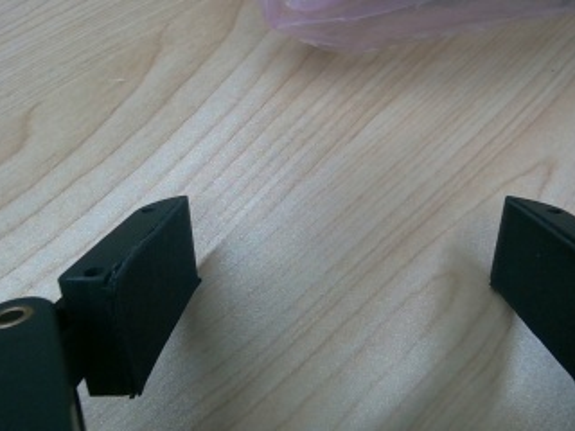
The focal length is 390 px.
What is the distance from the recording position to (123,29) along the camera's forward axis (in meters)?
0.149

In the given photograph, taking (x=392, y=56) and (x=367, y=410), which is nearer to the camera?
(x=367, y=410)

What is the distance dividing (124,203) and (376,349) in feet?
0.266

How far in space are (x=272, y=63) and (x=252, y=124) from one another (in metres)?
0.027

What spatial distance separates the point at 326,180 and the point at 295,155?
1.3cm

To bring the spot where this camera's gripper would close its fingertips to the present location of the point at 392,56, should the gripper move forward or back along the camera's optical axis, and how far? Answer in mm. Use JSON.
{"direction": "forward", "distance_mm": 25}

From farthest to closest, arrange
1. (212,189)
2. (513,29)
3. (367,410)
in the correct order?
(513,29), (212,189), (367,410)

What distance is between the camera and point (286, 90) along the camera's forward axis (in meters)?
0.132

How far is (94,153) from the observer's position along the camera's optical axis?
0.410 ft

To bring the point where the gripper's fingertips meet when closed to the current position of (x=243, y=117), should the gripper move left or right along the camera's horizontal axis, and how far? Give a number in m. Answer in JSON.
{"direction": "left", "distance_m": 0.031}

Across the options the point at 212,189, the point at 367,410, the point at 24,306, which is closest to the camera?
the point at 24,306

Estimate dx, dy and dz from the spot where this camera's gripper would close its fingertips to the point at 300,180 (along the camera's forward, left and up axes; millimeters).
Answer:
(6, 13, 12)

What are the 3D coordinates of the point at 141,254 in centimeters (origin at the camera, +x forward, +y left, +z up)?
(7.0, 2.6, -0.7)

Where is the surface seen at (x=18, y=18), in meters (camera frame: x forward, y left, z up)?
(0.154, 0.102, 0.075)

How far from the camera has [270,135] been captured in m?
0.124

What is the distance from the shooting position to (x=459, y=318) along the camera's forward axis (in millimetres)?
96

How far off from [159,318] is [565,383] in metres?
0.094

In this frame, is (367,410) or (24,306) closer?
(24,306)

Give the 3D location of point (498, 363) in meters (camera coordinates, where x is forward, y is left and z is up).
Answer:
(0.091, -0.051, -0.036)

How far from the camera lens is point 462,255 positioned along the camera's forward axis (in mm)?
103

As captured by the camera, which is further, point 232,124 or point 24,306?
point 232,124

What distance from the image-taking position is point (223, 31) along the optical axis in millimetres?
145

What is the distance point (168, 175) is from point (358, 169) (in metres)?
0.057

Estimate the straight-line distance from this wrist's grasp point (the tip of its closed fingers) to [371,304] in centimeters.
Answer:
2.4

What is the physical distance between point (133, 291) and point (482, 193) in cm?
9.6

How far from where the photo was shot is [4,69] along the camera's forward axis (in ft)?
0.469

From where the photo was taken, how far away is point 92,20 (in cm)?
15.2
